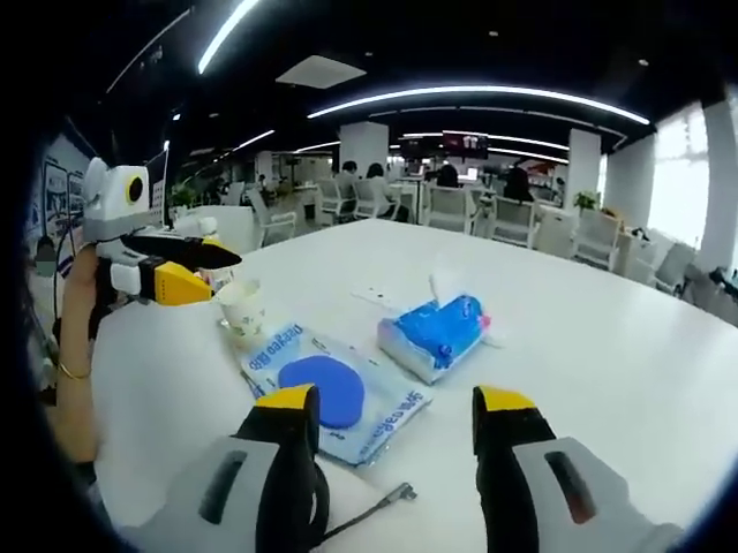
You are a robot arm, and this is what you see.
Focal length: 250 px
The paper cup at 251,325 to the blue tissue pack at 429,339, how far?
~239mm
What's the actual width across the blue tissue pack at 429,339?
~85mm
